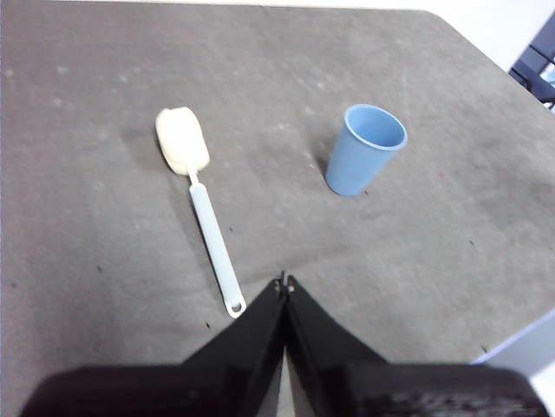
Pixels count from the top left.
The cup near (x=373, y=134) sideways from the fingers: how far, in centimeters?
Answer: Right: 11.5 centimeters.
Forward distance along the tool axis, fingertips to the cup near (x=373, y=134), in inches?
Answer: 16.1 inches.
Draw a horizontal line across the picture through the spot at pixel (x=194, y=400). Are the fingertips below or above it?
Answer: Above.
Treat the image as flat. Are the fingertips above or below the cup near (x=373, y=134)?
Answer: Below.
